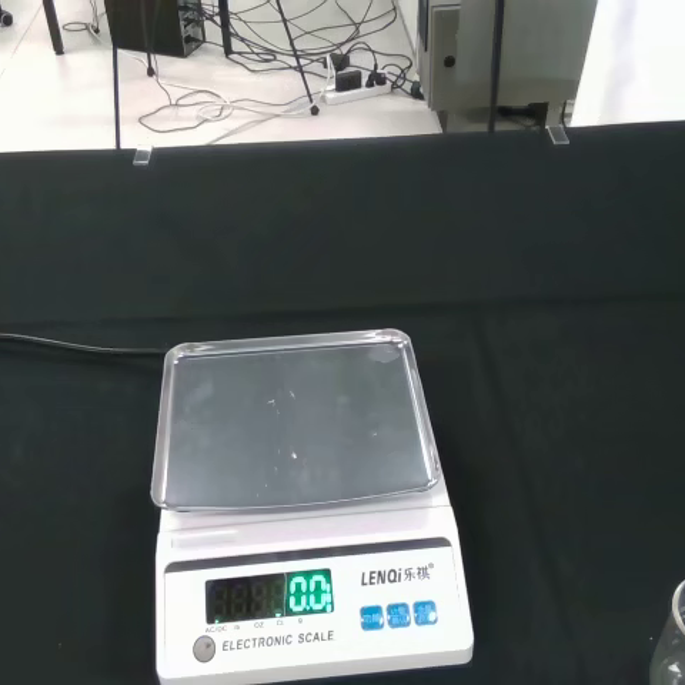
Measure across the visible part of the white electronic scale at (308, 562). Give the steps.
Physical span ≈ 18.3 cm
Edges: (161, 517), (447, 497)
Span in pixels = √((447 − 161)² + (517 − 497)²) = 287 px
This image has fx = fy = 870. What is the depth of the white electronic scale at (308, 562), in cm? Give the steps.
Distance from the camera = focal length × physical span / span in pixels = 870 × 18.3 / 287 = 55.5 cm
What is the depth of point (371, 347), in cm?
65.5
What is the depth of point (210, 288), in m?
0.829
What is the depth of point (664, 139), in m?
1.040
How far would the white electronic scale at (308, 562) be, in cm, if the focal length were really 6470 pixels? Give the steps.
Distance from the camera = focal length × physical span / span in pixels = 6470 × 18.3 / 287 = 412.5 cm
